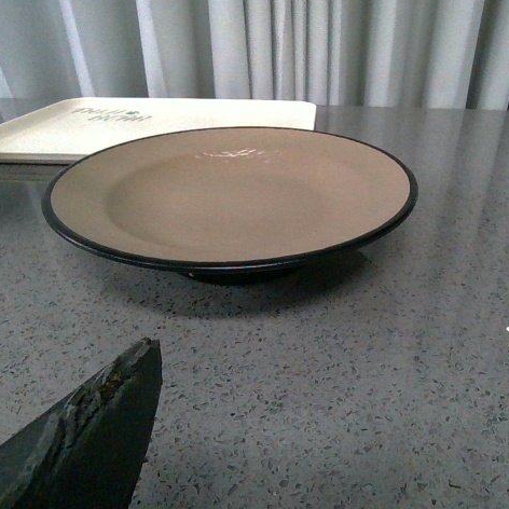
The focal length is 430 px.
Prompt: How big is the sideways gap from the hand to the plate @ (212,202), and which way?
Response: left 6.5 centimeters

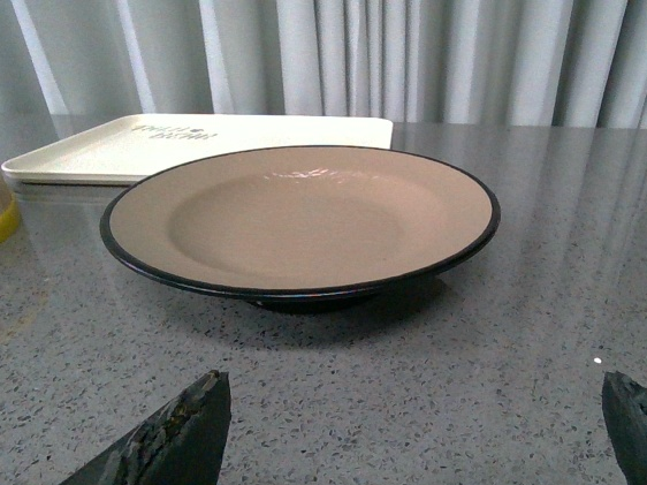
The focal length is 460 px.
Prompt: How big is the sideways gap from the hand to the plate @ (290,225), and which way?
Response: left 6.1 centimeters

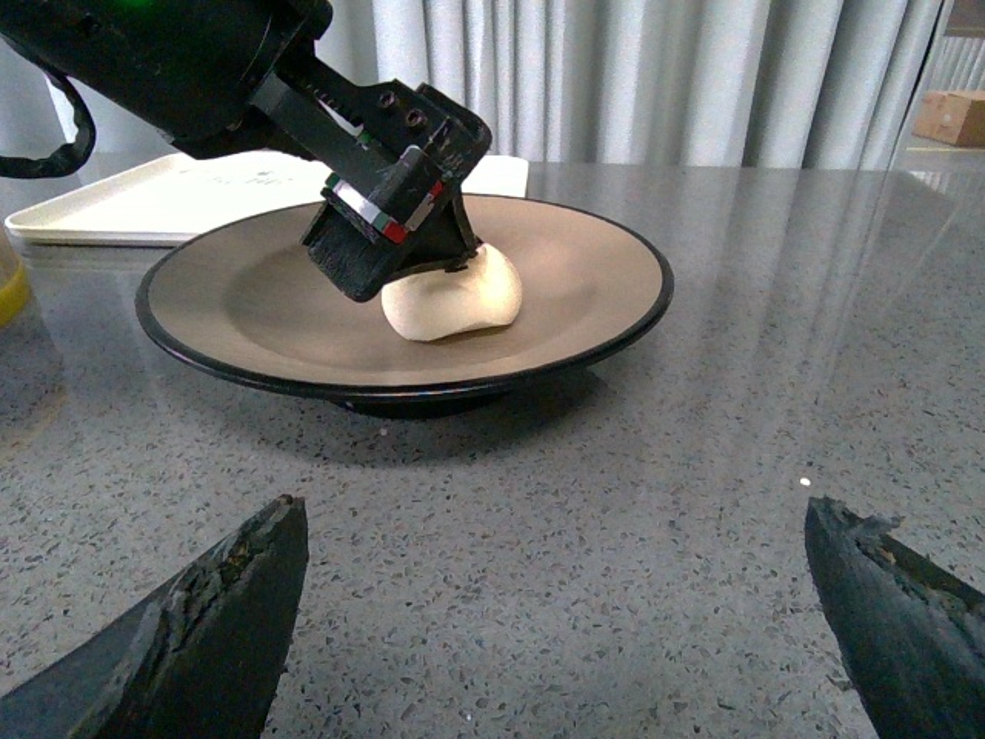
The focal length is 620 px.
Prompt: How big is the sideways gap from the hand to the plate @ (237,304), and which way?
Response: left 11.8 centimeters

